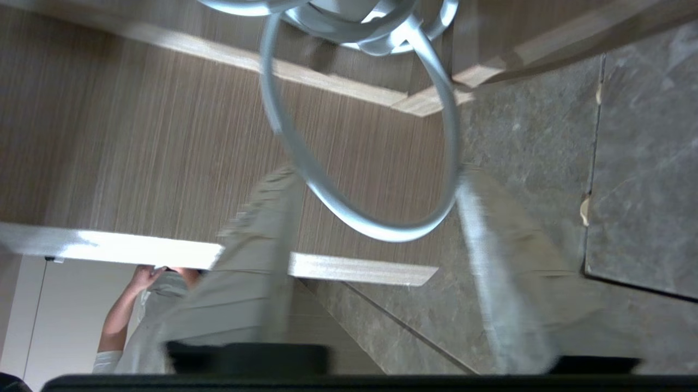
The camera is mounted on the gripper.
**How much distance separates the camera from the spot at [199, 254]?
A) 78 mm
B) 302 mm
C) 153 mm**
C) 153 mm

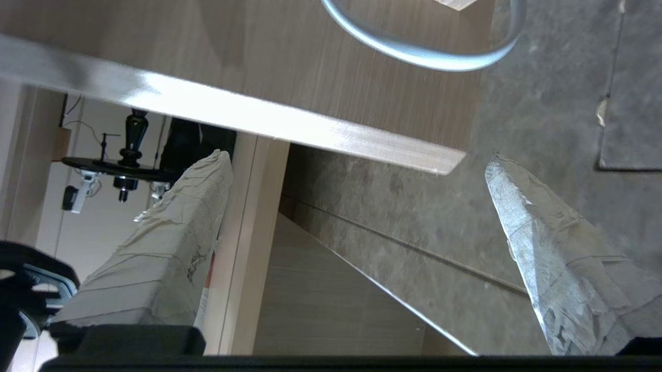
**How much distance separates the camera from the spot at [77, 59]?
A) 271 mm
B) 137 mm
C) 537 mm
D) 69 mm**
B) 137 mm

